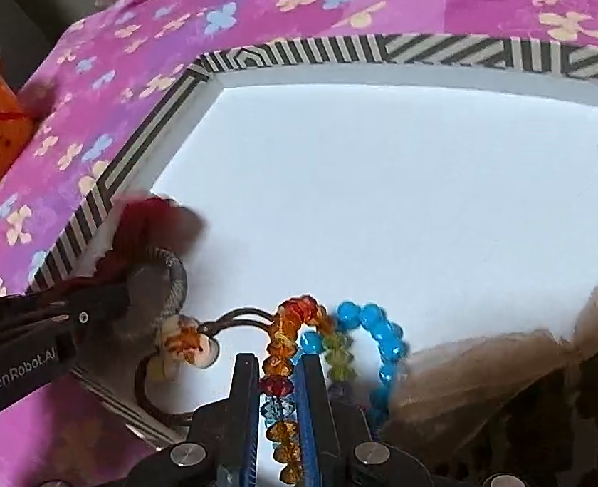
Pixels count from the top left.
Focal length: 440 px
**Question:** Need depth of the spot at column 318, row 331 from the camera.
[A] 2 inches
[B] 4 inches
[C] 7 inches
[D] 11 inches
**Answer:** C

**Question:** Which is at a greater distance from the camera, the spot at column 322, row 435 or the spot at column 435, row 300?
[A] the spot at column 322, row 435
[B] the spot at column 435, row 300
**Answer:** B

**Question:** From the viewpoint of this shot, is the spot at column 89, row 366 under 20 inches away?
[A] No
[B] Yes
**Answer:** B

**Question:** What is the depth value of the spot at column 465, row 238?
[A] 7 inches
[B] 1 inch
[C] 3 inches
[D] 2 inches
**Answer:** A

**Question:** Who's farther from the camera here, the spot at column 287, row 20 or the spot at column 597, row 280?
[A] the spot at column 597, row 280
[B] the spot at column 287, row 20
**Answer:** B

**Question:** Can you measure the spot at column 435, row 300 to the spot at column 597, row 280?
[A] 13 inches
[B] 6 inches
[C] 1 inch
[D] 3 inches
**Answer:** D

